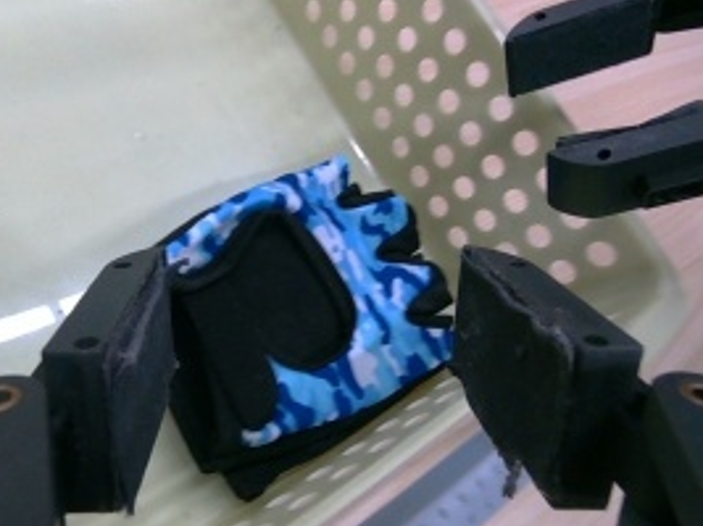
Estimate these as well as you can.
[request] Find a glove and give the pixel.
[reply] (306,314)
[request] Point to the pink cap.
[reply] I'd need a view that shows the pink cap, and this one doesn't.
